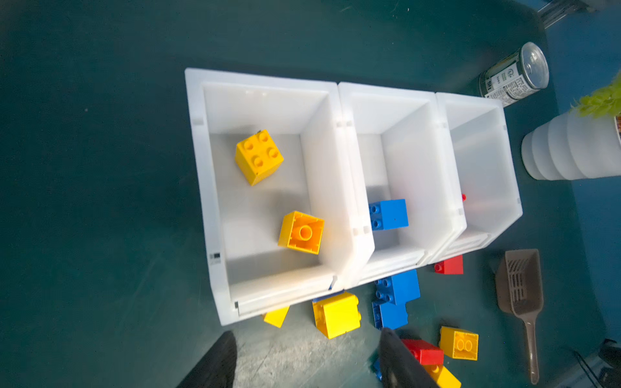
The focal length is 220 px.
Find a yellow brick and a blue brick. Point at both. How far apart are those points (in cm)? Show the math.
Yellow brick: pixel (458, 341), depth: about 29.1 cm
Blue brick: pixel (389, 212), depth: about 25.3 cm
Gap across the image: about 19.4 cm
Depth gap = 29.1 - 25.3 = 3.8 cm
Straight-line distance = sqrt(gap across the image^2 + depth gap^2) = sqrt(19.4^2 + 3.8^2) = 19.8 cm
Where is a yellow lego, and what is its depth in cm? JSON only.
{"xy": [302, 228], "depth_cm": 21.0}
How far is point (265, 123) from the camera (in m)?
0.220
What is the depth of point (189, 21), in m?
0.226
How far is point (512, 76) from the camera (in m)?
0.360
